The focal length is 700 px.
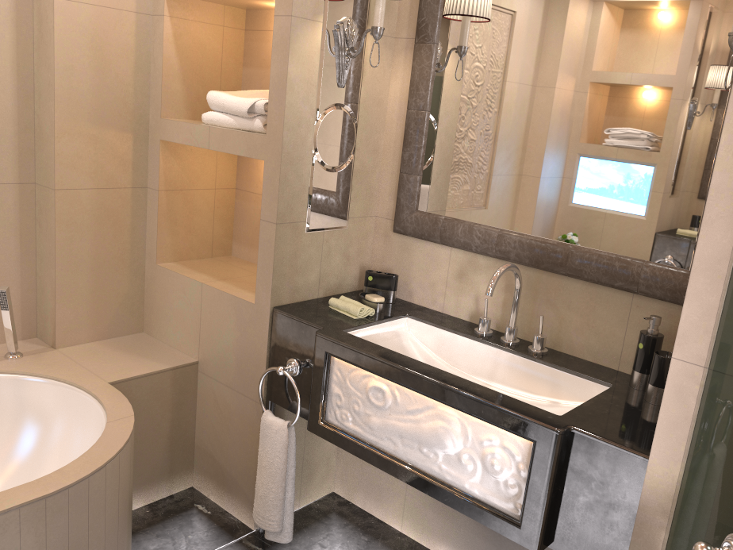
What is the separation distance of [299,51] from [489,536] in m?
1.70

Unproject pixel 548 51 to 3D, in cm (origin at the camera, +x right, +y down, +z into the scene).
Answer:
(54, -67, 211)

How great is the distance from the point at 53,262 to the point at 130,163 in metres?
0.47

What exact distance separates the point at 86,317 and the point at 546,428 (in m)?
1.83

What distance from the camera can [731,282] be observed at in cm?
281

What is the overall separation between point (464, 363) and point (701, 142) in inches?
37.3

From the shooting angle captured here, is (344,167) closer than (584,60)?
No

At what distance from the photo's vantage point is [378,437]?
2.06 m

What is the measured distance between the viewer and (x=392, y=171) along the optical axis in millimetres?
2574

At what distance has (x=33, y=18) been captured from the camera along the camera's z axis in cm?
243

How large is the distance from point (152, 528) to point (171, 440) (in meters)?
0.32

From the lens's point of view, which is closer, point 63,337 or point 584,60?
point 584,60

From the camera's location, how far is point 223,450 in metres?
2.62

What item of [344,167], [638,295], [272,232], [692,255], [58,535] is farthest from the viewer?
[344,167]

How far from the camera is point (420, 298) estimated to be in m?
2.56

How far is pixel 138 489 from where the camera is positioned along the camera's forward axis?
2.59 metres

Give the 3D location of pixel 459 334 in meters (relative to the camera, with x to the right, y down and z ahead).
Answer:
(0.30, 0.19, 2.30)

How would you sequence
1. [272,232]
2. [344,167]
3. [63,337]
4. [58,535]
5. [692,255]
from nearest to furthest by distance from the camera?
[58,535] → [692,255] → [272,232] → [344,167] → [63,337]

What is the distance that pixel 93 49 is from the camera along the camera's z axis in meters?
2.47

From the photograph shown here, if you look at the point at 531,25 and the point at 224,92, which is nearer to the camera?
the point at 531,25

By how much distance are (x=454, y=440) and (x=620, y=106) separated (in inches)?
40.9

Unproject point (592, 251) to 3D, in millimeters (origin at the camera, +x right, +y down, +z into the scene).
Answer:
(665, -68, 2079)

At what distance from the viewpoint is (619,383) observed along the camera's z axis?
6.52ft
